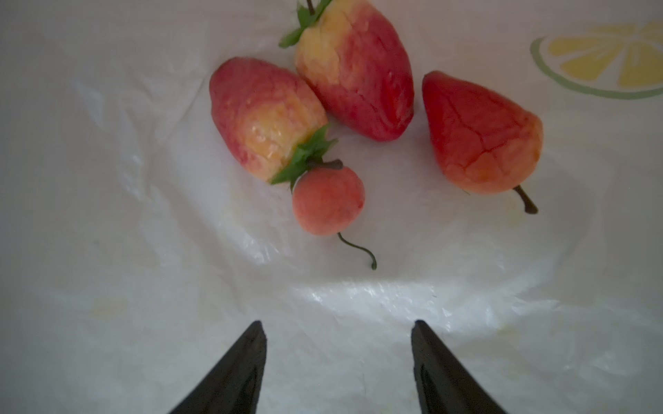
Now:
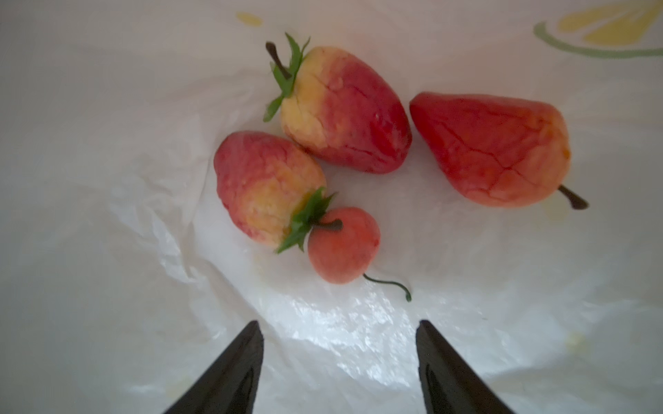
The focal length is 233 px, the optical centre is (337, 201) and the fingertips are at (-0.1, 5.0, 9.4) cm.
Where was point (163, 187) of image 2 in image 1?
[146, 87]
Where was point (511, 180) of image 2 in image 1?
[487, 162]
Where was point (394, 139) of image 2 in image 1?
[399, 106]
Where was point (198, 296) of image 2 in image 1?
[152, 218]
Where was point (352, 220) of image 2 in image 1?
[344, 176]
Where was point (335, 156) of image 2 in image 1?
[342, 100]
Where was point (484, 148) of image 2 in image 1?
[475, 127]
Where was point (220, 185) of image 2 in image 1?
[215, 104]
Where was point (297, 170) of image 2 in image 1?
[306, 103]
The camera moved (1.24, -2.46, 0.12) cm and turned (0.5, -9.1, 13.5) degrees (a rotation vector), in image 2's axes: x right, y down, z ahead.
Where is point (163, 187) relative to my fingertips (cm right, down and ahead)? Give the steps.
Match in image 1: (146, 87)
Lens distortion: small, but non-square pixels can throw off triangulation
Depth ~ 16.4 cm
Right of the camera = (x - centre x) * depth / focal length = (163 - 337) * 16.4 / 233 = -12.2 cm
Down from the camera = (y - centre y) * depth / focal length = (187 - 201) * 16.4 / 233 = -1.0 cm
From the fingertips = (right, down, depth) - fingertips = (-12.2, -1.0, 16.4) - (-0.1, 5.0, 9.4) = (-12.1, -6.0, 7.0) cm
If I closed now, would that point be between the fingertips? no
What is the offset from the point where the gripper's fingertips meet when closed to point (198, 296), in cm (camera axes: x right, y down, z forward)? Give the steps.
Match in image 1: (152, 218)
Lens distortion: small, but non-square pixels can throw off triangulation
Depth ~ 15.7 cm
Right of the camera ~ -9.4 cm
Down from the camera ~ 6.0 cm
From the fingertips = (right, down, depth) - fingertips = (-9.4, 6.0, 15.7) - (-0.1, 5.0, 9.4) = (-9.3, 1.0, 6.3) cm
If I closed now, would that point be between the fingertips? no
